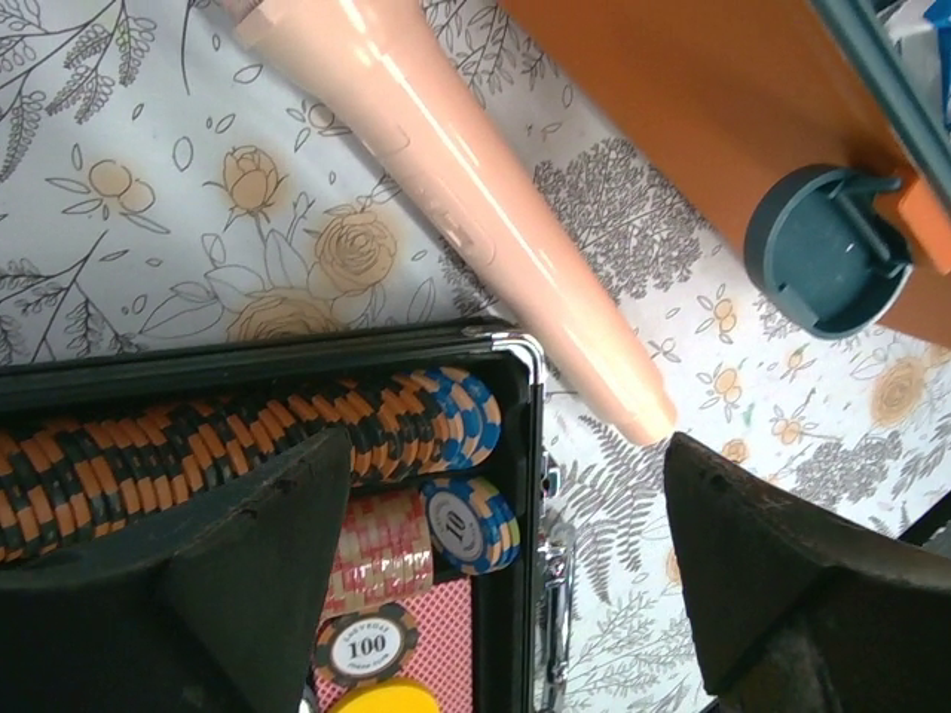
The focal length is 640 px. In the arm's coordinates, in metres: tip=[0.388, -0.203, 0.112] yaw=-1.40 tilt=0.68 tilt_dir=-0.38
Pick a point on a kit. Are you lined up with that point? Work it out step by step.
Kit: pixel (60, 467)
Going straight down, the gripper lands at: (425, 363)
Gap right in the picture ≈ -0.103 m
Gap up in the picture ≈ -0.015 m
Picture right, in the arm's axes = (cos(yaw), sin(yaw)) = (cos(-1.40), sin(-1.40)) = (0.170, -0.985)
Picture up, in the arm's axes = (-sin(yaw), cos(yaw)) = (0.985, 0.170)
Move = gap right · picture right + gap up · picture up = -0.103 · (0.170, -0.985) + (-0.015) · (0.985, 0.170) = (-0.032, 0.099) m
Target = tip + move = (0.388, -0.203) + (-0.032, 0.099) = (0.356, -0.104) m
Distance to move = √((-0.032)² + 0.099²) = 0.104 m
Lined up (within 0.02 m)? 0.104 ≥ 0.02, so no
